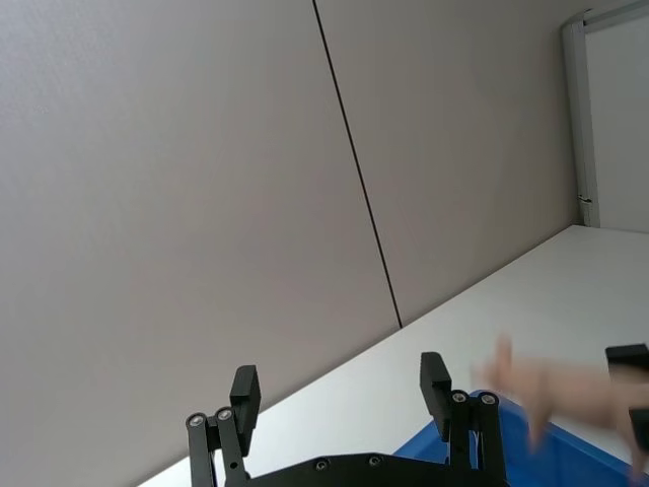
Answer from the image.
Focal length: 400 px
**Question:** At what distance from the camera does the spot at pixel (60, 116) appear in inches?
**Answer:** 14.7

**Question:** Determine whether the spot at pixel (117, 185) is positioned at a distance of less than 30 inches from the camera.
**Answer:** Yes.

**Question:** Which is nearer to us in this shot, the spot at pixel (425, 133) or the spot at pixel (286, 182)?
**Answer:** spot at pixel (286, 182)

